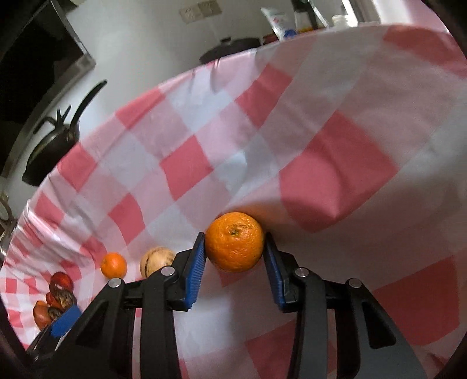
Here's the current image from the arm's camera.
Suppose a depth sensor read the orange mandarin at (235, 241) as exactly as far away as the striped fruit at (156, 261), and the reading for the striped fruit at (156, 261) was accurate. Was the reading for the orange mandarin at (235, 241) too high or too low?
too high
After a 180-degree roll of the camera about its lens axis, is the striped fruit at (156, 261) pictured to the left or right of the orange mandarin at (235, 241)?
right
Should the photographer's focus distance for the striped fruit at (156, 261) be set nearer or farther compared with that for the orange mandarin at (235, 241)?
farther
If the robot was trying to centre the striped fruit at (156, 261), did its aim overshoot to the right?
yes
